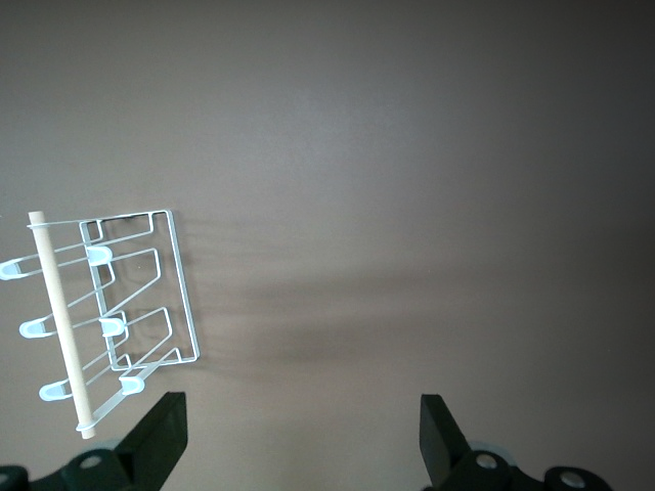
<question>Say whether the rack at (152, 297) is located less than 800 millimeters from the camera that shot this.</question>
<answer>yes</answer>
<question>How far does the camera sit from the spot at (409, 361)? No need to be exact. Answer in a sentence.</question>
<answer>The depth is 588 millimeters.</answer>
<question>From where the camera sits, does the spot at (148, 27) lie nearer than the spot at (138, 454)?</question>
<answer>no</answer>
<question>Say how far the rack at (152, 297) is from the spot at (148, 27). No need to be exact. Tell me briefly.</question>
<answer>Close to 372 millimeters.</answer>
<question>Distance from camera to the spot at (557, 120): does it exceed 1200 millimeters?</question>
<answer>no</answer>
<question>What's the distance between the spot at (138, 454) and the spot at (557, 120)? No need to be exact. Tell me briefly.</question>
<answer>Best guess: 593 millimeters.</answer>
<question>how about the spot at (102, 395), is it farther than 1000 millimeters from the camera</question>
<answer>no</answer>
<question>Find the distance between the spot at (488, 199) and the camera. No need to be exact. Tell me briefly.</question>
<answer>Looks like 545 millimeters.</answer>
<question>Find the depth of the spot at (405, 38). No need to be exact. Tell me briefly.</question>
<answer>515 millimeters.</answer>
